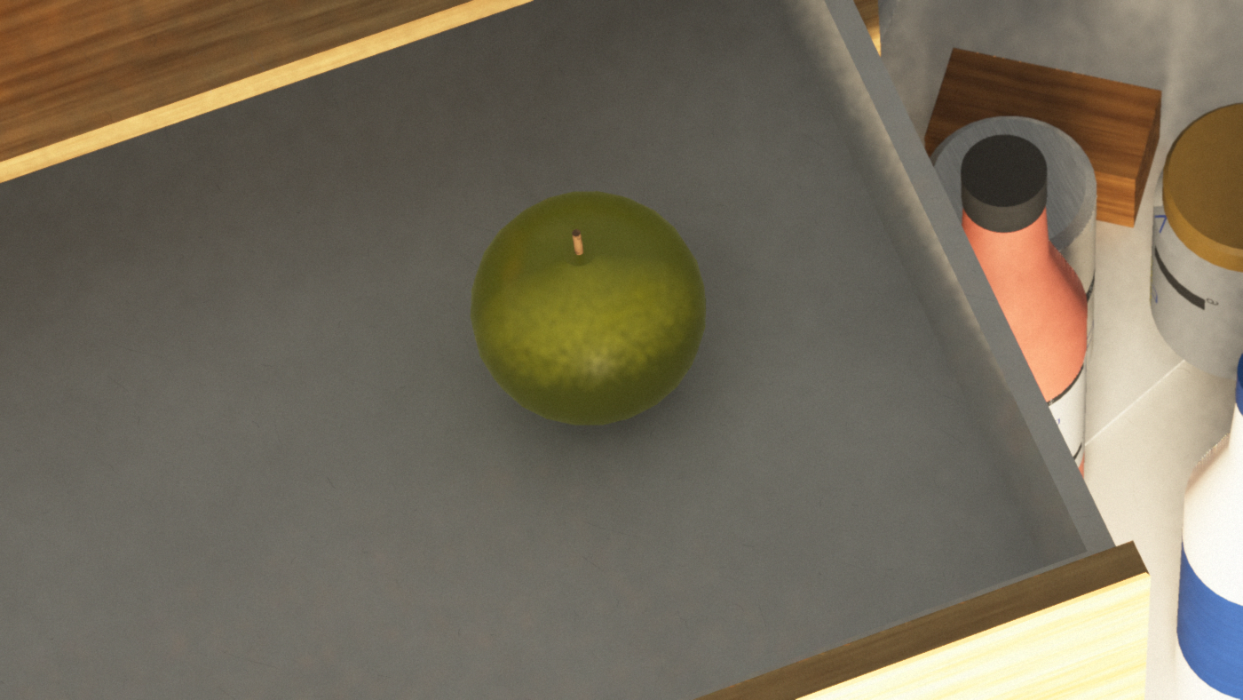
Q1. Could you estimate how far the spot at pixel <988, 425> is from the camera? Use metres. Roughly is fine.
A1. ~1.3 metres.

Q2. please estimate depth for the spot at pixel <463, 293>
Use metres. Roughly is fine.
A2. ~1.4 metres.

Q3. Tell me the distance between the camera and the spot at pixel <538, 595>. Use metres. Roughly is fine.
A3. ~1.3 metres.

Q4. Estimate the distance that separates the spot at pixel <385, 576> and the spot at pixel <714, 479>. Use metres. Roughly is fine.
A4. ~0.1 metres.

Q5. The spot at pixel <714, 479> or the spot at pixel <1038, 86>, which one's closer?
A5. The spot at pixel <714, 479>.

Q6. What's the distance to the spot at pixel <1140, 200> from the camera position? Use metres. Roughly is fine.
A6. ~1.8 metres.

